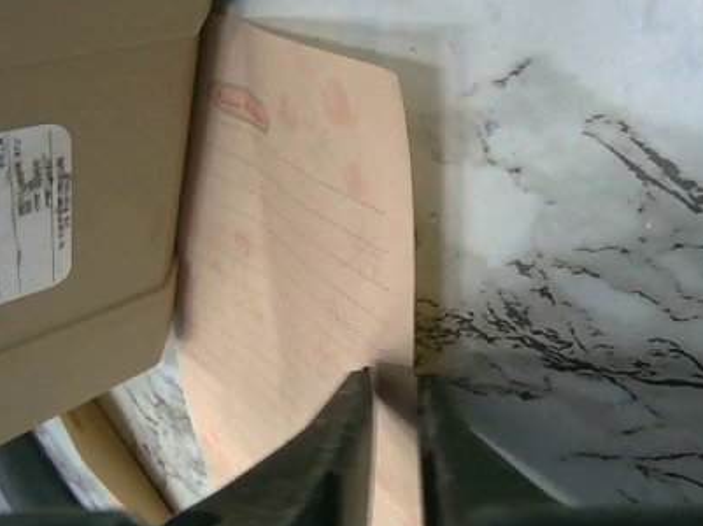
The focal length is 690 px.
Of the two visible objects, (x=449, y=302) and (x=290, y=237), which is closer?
(x=449, y=302)

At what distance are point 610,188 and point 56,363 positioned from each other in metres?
0.17

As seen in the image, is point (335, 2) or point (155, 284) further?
point (155, 284)

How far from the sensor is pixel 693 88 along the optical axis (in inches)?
3.34

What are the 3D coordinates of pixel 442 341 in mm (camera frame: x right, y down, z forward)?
(19, 16, 142)

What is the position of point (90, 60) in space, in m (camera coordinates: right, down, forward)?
(-0.052, -0.041, 0.146)

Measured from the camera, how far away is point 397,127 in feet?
0.43

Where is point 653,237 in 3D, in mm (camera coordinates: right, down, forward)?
(44, -4, 96)

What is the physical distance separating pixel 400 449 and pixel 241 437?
10.4cm

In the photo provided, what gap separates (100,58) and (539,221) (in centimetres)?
9.6

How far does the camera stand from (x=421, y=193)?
0.13m

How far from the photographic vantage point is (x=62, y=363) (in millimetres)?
215

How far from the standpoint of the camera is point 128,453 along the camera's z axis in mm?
392

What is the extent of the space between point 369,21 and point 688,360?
8.1cm

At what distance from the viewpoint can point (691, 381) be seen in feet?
0.32

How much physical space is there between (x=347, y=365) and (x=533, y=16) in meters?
0.10

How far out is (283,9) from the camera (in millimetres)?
148

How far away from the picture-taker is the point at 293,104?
0.514ft

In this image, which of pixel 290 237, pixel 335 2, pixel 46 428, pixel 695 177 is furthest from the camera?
pixel 46 428

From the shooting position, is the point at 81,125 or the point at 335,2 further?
the point at 81,125

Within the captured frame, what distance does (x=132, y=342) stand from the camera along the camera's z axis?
234mm

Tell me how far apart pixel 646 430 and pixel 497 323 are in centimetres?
3.3

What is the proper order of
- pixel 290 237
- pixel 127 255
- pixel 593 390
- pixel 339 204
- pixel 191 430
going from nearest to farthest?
pixel 593 390
pixel 339 204
pixel 290 237
pixel 127 255
pixel 191 430
